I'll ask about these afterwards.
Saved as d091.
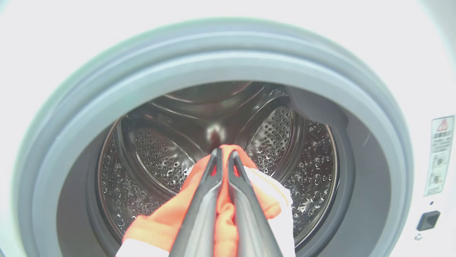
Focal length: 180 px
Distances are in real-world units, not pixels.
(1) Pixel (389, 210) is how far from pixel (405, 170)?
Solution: ~3 centimeters
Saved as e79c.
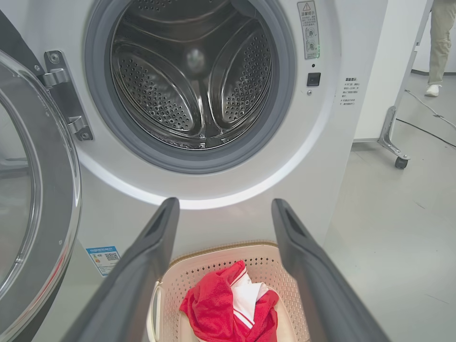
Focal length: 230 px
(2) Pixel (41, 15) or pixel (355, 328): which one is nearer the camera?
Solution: pixel (355, 328)
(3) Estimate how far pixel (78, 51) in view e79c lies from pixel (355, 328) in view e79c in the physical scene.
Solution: ~40 centimeters
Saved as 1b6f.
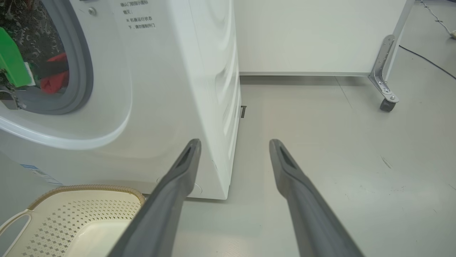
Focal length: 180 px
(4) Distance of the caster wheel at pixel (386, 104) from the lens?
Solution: ~61 centimeters
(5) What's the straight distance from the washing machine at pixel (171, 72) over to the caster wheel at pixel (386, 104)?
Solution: ~77 centimeters
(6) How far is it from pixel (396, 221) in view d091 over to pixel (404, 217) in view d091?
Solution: ~1 centimeter
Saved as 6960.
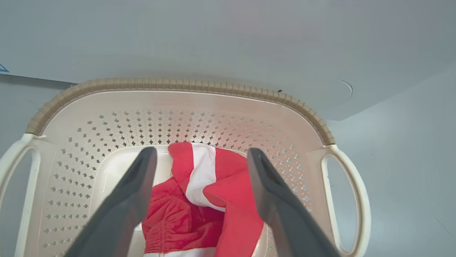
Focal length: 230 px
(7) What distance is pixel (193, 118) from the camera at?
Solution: ~26 centimeters
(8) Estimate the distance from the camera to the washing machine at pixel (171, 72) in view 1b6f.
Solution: ~19 centimeters
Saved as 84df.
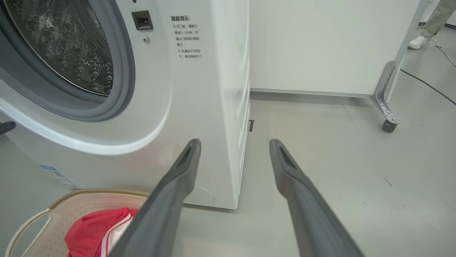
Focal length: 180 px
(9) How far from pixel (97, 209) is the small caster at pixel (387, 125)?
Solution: ~98 centimeters
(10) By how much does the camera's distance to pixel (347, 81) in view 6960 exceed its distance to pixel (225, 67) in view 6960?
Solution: ~4 centimeters
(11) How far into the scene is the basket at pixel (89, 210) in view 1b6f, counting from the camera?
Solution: ~40 centimeters
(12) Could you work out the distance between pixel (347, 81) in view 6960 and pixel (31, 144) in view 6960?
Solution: ~34 centimeters
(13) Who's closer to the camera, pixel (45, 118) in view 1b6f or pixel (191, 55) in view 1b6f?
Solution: pixel (191, 55) in view 1b6f
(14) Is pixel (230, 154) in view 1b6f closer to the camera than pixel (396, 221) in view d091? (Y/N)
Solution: N
